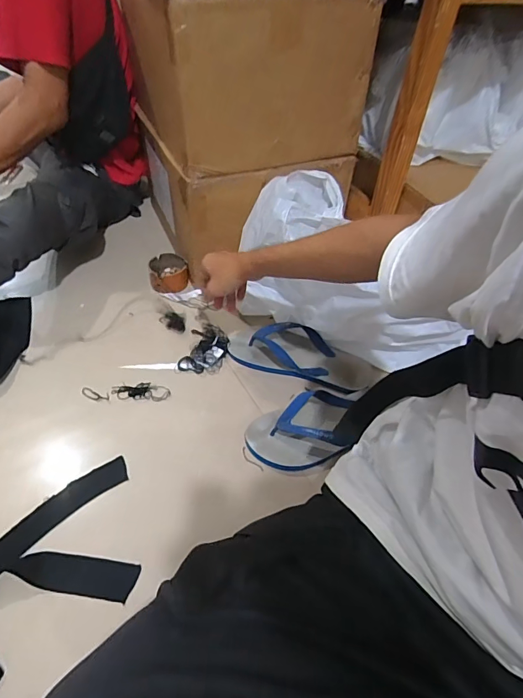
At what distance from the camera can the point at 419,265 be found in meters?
0.35

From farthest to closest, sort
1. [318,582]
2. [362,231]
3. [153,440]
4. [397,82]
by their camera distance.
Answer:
1. [397,82]
2. [153,440]
3. [362,231]
4. [318,582]

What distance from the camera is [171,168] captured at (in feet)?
2.65

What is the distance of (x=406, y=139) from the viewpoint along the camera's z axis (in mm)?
726

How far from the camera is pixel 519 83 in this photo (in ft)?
2.83

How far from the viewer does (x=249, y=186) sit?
0.79 metres

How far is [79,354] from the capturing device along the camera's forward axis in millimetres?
785

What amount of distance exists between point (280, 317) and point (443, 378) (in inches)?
18.18

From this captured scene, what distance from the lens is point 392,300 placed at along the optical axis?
385mm

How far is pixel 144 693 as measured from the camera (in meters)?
0.27

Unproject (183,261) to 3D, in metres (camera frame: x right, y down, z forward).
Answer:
(-0.174, -0.194, 0.933)

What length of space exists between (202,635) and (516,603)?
23.5cm

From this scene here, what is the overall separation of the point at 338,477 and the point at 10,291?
764mm

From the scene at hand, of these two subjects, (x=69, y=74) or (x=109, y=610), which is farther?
(x=69, y=74)

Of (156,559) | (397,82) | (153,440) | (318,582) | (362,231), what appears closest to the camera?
(318,582)

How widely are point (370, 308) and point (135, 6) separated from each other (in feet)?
2.17

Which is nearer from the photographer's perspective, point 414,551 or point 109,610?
point 414,551

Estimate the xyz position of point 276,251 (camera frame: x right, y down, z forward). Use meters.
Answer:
(0.021, -0.136, 0.587)

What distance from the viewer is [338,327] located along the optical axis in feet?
2.57

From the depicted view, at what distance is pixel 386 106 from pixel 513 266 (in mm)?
753

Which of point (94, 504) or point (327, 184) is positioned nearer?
point (94, 504)

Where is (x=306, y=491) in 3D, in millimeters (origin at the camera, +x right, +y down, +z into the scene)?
(67, 214, 627)

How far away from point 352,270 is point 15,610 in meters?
0.58
